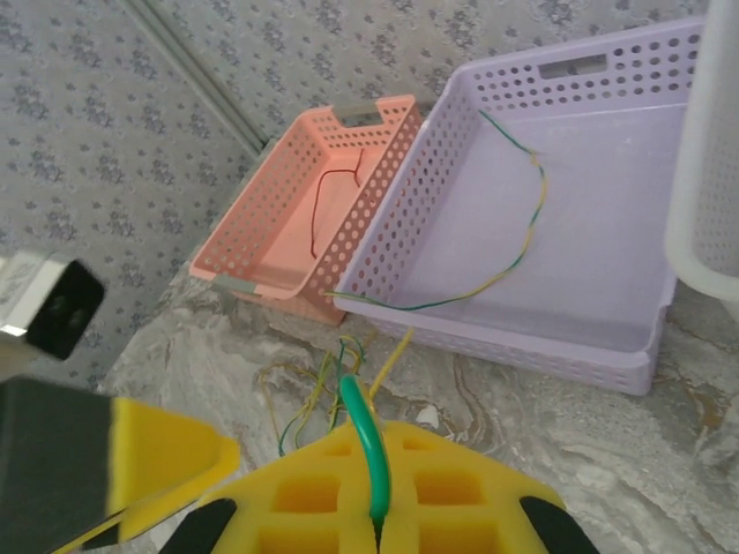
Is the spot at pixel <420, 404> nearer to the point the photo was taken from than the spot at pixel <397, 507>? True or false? false
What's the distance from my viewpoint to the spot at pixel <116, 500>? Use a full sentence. From where the picture was taken, the spot at pixel <116, 500> is about 13.4cm away.
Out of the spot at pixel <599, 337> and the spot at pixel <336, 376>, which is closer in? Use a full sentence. In the depth comparison of the spot at pixel <599, 337> and the spot at pixel <336, 376>, the closer one is the spot at pixel <599, 337>.
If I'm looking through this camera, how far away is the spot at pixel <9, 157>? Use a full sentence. Measured from the camera, the spot at pixel <9, 157> is 61.3cm away.
